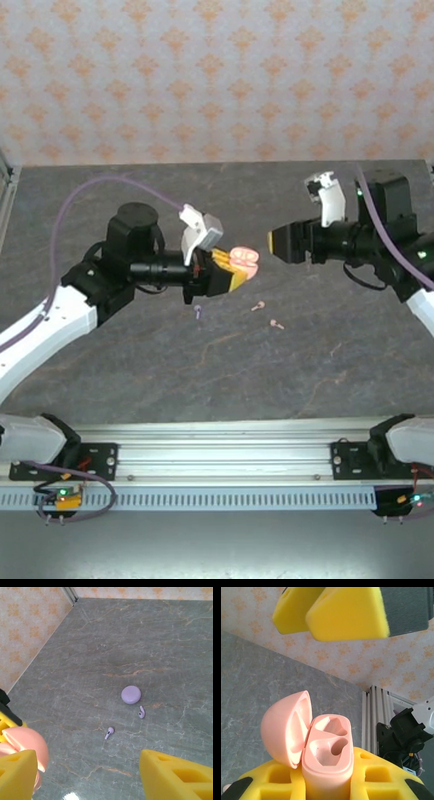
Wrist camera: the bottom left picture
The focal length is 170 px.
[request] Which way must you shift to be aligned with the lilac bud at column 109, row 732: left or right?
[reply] Pretty sure it's right.
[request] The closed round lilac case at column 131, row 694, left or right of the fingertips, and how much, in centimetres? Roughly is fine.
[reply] 11 cm to the right.
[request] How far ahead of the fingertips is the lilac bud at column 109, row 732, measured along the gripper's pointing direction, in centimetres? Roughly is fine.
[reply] 27 cm.
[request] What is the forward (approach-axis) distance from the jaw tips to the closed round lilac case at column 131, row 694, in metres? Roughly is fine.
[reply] The closed round lilac case at column 131, row 694: 0.32 m.
